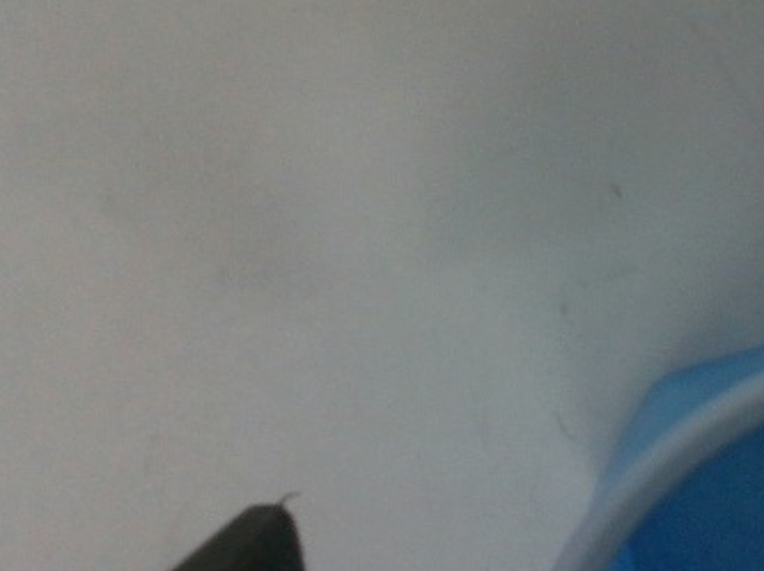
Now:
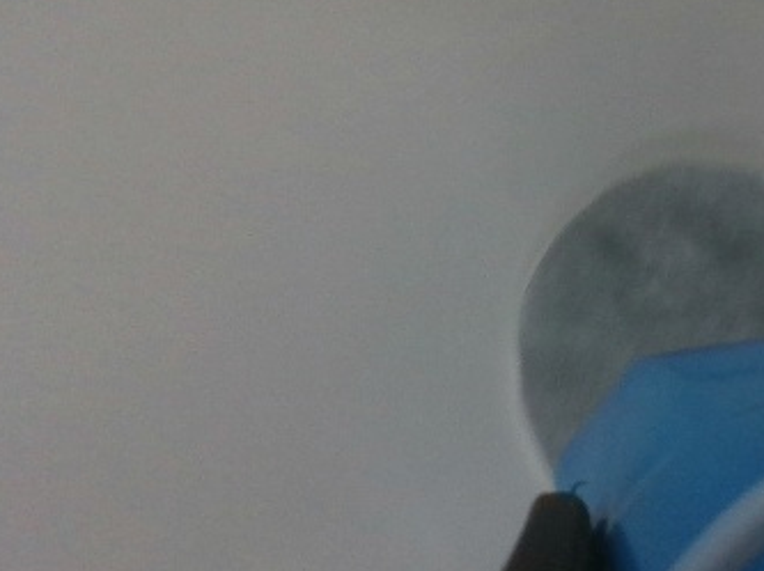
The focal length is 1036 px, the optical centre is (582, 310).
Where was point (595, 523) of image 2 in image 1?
on the gripper
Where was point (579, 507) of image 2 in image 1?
on the gripper
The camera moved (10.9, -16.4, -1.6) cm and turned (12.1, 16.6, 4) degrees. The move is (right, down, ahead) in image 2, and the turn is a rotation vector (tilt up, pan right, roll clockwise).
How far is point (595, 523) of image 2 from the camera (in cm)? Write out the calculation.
Match in image 1: it moves with the camera, so can't triangulate
Depth ≈ 11.2 cm
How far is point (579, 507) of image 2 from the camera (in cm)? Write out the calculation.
Match in image 1: it moves with the camera, so can't triangulate
Depth ≈ 11.1 cm
